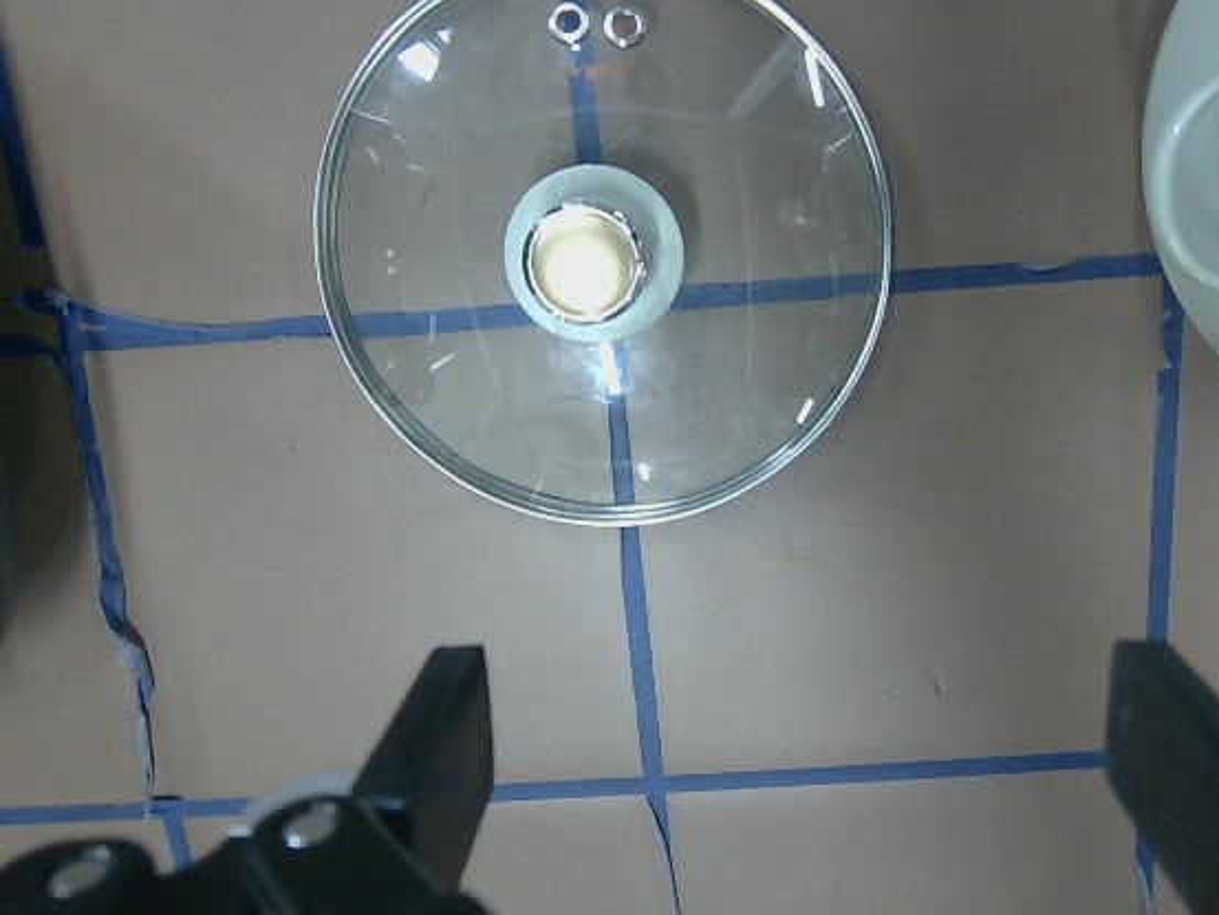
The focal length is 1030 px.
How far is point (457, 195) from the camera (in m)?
0.423
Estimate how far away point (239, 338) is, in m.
0.440
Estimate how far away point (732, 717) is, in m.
0.487
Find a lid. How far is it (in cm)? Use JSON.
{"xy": [605, 210], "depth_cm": 37.1}
